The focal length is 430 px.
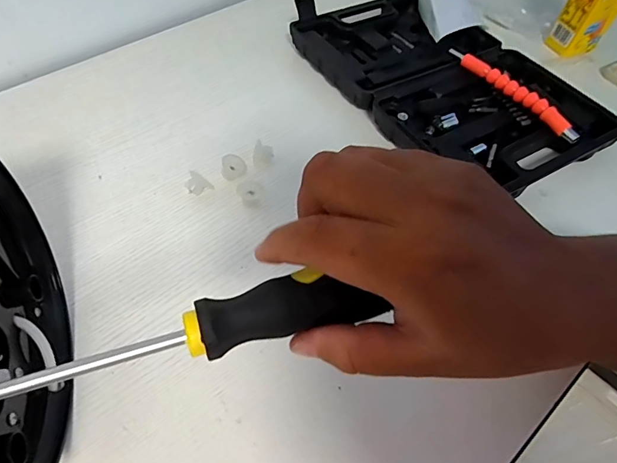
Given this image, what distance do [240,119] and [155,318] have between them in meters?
0.241

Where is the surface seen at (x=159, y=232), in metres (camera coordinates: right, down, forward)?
(-0.132, 0.000, 0.380)

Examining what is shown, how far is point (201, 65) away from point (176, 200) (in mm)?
224

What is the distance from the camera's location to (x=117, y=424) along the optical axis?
0.932 feet

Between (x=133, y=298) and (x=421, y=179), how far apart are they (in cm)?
27.3

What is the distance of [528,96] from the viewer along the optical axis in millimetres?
443

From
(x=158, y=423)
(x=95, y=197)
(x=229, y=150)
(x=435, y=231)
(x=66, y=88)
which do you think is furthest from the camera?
(x=66, y=88)

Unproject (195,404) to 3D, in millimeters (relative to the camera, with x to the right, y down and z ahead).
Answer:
(-77, 118, 292)

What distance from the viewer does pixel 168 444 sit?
0.913ft

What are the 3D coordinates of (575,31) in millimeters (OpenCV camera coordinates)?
(341, -256, 553)

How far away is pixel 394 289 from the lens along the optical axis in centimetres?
13.5

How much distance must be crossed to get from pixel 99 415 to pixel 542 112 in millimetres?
468

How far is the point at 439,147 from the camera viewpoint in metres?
0.431

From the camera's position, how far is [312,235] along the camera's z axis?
145 millimetres

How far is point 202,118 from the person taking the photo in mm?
472

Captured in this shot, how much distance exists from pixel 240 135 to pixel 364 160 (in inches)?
12.93

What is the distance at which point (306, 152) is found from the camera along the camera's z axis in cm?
43.3

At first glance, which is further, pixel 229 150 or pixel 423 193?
pixel 229 150

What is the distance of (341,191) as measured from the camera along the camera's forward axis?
0.147 metres

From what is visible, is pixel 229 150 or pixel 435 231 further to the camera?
pixel 229 150

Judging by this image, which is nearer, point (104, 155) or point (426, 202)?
point (426, 202)

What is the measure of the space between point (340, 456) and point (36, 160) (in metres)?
0.389

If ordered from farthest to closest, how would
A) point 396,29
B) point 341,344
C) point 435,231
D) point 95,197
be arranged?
1. point 396,29
2. point 95,197
3. point 341,344
4. point 435,231
